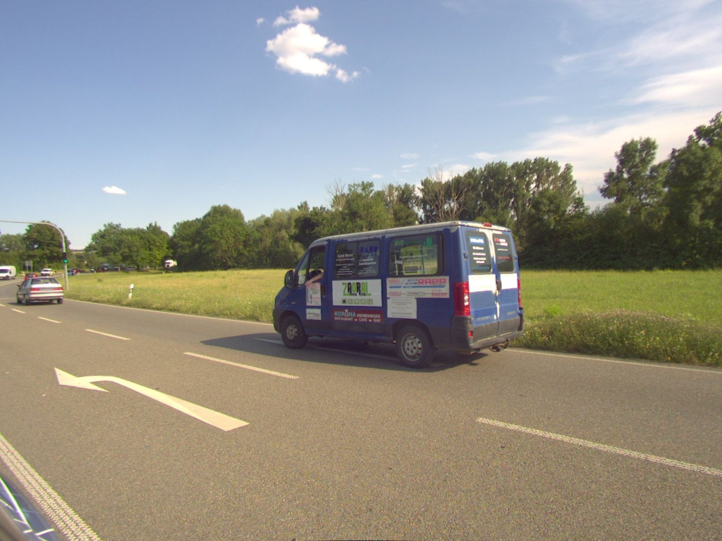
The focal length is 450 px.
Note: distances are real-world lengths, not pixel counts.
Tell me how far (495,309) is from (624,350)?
3.10 meters

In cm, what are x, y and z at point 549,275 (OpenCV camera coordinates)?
(223, 5, 530)

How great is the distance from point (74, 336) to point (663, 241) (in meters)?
39.4

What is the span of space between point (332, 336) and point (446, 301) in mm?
2391

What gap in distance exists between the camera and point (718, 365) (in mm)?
6393

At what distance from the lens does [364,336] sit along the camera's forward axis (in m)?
7.25

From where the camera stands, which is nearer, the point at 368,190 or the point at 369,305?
the point at 369,305

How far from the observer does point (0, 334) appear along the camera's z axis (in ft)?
39.5

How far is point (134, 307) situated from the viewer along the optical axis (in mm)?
21233

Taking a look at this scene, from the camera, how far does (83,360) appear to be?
25.9 ft

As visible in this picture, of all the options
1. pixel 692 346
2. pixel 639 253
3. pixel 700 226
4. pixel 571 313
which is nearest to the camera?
pixel 571 313

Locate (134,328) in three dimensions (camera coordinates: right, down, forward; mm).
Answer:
(-6361, 1584, 12732)

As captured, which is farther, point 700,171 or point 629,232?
point 629,232

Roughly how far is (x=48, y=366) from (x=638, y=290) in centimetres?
1783

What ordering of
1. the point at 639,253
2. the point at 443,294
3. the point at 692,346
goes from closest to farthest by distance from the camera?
the point at 443,294 < the point at 692,346 < the point at 639,253

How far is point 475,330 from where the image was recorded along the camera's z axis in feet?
20.2

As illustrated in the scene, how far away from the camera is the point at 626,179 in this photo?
140ft

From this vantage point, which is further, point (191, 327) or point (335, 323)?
point (191, 327)

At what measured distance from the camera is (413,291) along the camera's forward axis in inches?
258

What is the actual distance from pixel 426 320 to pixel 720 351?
4.43 metres

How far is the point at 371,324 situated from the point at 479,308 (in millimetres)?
1898

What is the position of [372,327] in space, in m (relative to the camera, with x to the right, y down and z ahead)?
(0.18, 0.88, 7.15)

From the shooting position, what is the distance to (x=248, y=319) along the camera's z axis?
46.5 ft
